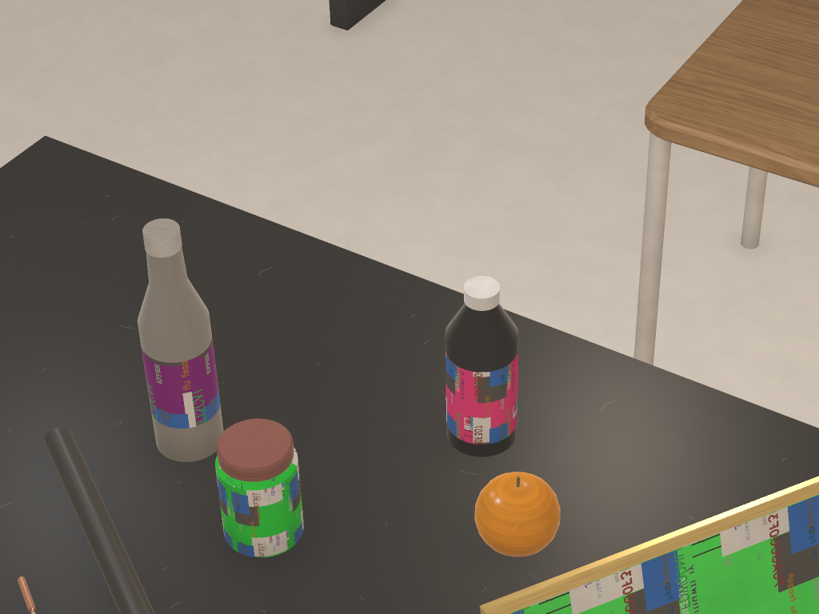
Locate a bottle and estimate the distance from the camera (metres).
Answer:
(177,352), 1.502 metres

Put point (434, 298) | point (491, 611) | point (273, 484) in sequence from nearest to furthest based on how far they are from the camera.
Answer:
1. point (491, 611)
2. point (273, 484)
3. point (434, 298)

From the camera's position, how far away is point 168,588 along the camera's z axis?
1469mm

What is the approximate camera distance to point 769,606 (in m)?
1.250

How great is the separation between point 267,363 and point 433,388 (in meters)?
0.159

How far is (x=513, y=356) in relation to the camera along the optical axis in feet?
4.995

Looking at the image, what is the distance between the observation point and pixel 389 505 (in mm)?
1535

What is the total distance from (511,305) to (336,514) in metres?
1.230

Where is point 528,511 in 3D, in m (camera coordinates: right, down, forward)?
(0.095, 0.163, 1.446)

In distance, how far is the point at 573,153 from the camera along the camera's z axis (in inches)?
119.36

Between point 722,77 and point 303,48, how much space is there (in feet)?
3.761

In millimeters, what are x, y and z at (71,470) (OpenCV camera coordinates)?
(-287, 139, 1541)

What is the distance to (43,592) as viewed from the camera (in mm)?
1469

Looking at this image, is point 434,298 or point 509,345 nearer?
point 509,345

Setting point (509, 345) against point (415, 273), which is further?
point (415, 273)

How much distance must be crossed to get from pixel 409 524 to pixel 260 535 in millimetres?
130

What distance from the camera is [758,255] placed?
9.204ft

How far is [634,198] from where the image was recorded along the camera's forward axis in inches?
115.27
